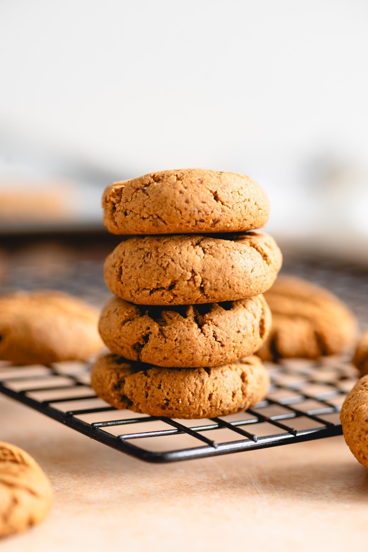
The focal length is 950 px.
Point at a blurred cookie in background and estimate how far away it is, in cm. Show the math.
Pixel: (306, 322)
Opposite edges: (271, 312), (356, 333)
Size in pixels = sqrt((356 - 271)**2 + (333 - 312)**2) = 88 px
Physical size ~ 3.8 cm
Distance = focal length * physical size / size in pixels = 950 * 3.8 / 88 = 41.0 cm
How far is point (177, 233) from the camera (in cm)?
30.4
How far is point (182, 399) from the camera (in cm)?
30.6
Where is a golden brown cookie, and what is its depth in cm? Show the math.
Pixel: (192, 268)
Opposite edges: (105, 273), (281, 262)
Size in pixels = sqrt((281 - 105)**2 + (273 - 262)**2) = 176 px
Physical size ~ 5.6 cm
Distance = focal length * physical size / size in pixels = 950 * 5.6 / 176 = 30.2 cm
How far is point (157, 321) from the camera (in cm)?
30.9
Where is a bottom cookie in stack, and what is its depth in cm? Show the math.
Pixel: (180, 387)
Opposite edges: (91, 384), (266, 389)
Size in pixels = sqrt((266 - 91)**2 + (389 - 384)**2) = 175 px
Physical size ~ 5.8 cm
Distance = focal length * physical size / size in pixels = 950 * 5.8 / 175 = 31.5 cm
